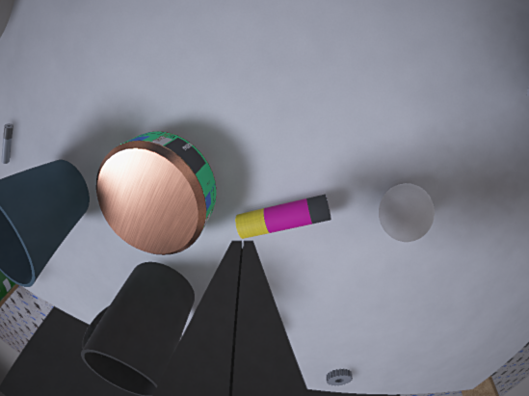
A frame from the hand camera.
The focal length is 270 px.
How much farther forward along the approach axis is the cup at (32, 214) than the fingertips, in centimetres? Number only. 1.0
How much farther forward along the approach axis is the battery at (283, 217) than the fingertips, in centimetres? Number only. 4.3
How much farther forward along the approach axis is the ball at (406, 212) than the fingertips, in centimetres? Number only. 2.1
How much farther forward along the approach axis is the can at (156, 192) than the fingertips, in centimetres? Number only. 3.7
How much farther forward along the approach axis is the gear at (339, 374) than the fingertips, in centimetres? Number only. 0.6
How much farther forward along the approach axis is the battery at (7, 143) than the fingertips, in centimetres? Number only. 8.9
